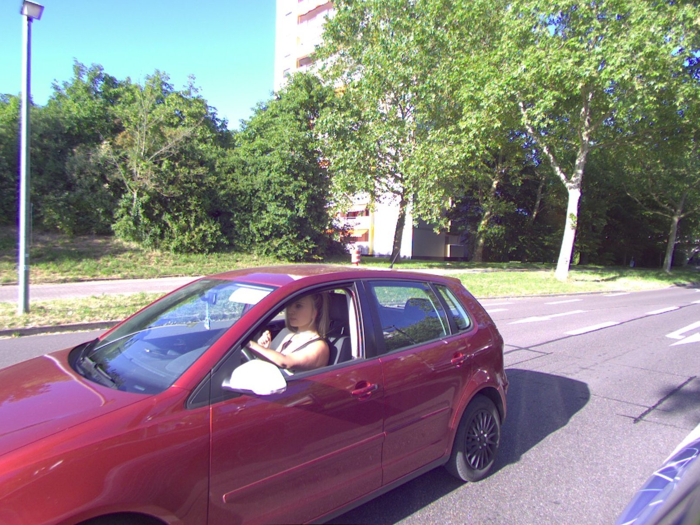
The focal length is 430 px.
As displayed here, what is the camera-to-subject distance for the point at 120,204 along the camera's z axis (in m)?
18.4

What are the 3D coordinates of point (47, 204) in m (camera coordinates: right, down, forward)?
(-12.78, -2.35, 17.40)

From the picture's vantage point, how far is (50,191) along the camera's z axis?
17486 mm

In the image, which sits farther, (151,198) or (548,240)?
(548,240)

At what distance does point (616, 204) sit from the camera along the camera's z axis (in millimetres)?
45701

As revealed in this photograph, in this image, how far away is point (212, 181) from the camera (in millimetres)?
21268

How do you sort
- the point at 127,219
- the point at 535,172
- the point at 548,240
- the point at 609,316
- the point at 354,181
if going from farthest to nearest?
the point at 535,172
the point at 548,240
the point at 354,181
the point at 127,219
the point at 609,316

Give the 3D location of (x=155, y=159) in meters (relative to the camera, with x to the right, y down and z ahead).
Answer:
(-8.89, -4.51, 19.12)

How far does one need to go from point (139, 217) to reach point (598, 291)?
21157 mm

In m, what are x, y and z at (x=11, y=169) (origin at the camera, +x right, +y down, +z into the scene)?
(-14.53, -3.81, 17.57)

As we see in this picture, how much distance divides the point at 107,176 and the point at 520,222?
36503mm

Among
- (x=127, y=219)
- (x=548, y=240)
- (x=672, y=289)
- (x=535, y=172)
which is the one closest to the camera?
(x=127, y=219)

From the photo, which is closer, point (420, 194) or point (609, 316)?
point (609, 316)

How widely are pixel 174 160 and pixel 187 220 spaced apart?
389cm

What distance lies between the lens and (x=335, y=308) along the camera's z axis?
405cm

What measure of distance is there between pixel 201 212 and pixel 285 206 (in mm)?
4276

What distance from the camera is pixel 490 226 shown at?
40213mm

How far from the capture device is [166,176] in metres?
19.4

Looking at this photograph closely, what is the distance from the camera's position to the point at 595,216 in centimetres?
4317

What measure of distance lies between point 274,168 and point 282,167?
491mm

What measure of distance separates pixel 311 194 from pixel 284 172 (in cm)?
183

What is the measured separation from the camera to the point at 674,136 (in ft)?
74.6

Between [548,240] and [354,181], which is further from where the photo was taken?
[548,240]
